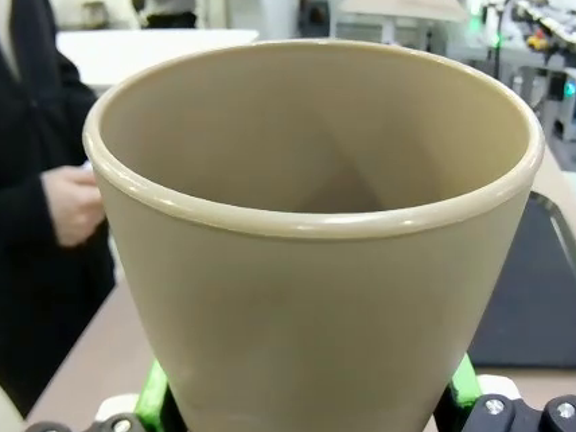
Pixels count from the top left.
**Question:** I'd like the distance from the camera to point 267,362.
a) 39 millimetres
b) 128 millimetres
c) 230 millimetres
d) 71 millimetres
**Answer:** d

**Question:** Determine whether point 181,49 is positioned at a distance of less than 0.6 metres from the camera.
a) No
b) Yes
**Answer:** a

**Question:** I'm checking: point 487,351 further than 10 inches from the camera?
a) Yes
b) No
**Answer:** a

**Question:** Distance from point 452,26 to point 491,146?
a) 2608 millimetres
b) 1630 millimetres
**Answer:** a

